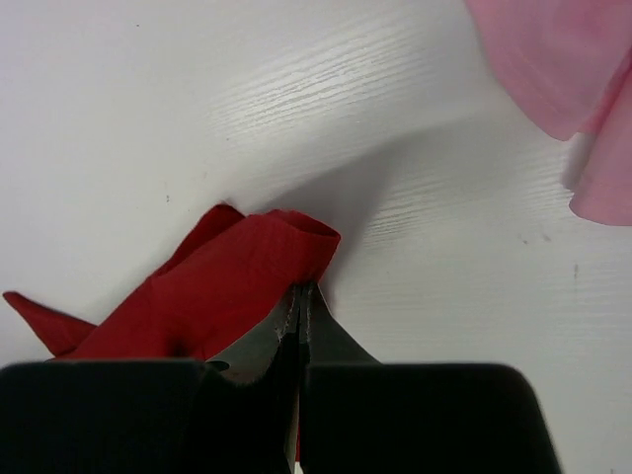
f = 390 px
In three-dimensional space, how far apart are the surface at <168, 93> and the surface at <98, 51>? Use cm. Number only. 5.4
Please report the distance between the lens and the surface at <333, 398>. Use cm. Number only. 3.2
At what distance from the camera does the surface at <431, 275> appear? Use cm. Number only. 23.6
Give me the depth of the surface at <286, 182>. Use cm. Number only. 24.1
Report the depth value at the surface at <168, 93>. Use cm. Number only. 23.9
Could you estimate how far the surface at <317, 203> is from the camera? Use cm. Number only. 24.1
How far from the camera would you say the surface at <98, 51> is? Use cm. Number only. 24.3
